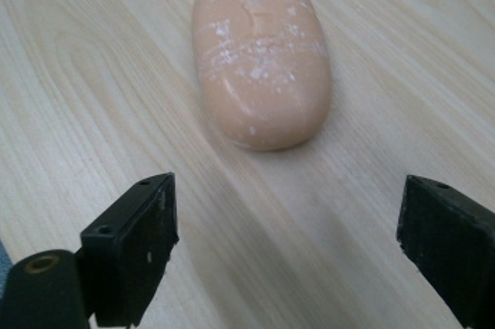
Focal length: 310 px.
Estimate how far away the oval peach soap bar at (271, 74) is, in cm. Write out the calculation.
Real span: about 5.7 cm
Endpoints: (197, 74), (330, 74)
Span in the image = 330 - 197 = 133 px
Distance from the camera = focal length * real span / span in the image = 310 * 5.7 / 133 = 13.3 cm
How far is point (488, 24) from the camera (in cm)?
15.5
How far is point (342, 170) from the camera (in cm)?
13.9
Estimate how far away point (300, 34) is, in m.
0.127
